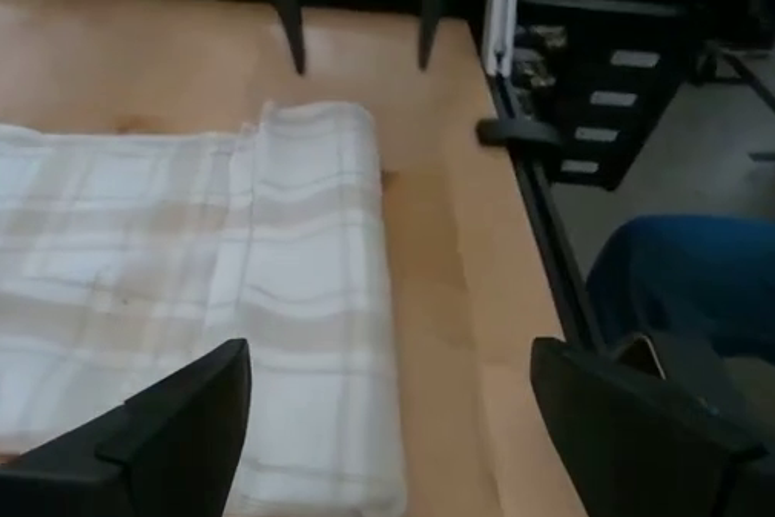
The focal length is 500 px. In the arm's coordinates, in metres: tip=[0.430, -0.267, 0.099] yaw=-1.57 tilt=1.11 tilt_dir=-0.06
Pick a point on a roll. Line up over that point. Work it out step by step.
Roll: at (310, 292)
Where the gripper would land: (352, 484)
Gap right in the image ≈ -0.017 m
Gap up in the image ≈ 0.082 m
Image right, in the arm's axes = (cos(yaw), sin(yaw)) = (cos(-1.57), sin(-1.57)) = (0.001, -1.000)
Image up, in the arm's axes = (-sin(yaw), cos(yaw)) = (1.000, 0.001)
Move = gap right · image right + gap up · image up = -0.017 · (0.001, -1.000) + 0.082 · (1.000, 0.001) = (0.082, 0.017) m
New position = tip + move = (0.430, -0.267) + (0.082, 0.017) = (0.512, -0.250) m
Length of the move = √(0.082² + 0.017²) = 0.084 m
Already lined up (within 0.02 m)? 0.084 ≥ 0.02, so no
